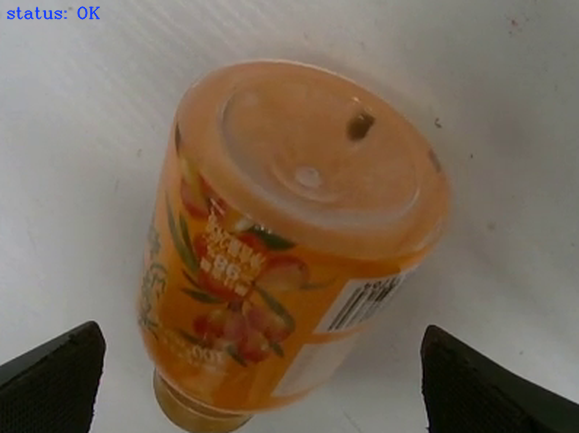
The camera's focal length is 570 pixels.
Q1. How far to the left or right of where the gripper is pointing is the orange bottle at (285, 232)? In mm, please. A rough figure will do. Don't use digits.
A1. Right by six millimetres.

